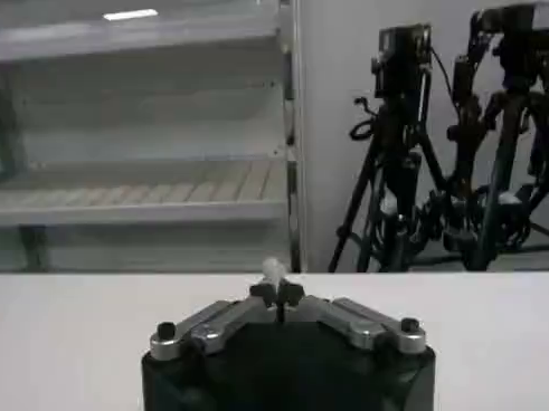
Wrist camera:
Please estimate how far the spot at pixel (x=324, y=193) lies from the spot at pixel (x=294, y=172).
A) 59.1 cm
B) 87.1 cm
A
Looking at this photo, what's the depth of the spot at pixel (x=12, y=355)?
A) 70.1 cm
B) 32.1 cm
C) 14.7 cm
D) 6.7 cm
B
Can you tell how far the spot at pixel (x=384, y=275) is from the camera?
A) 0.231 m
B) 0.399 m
B
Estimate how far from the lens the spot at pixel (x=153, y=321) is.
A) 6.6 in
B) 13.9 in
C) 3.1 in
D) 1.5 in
B
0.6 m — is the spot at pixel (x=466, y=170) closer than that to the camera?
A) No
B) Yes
A
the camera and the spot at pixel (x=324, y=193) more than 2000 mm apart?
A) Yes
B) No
B
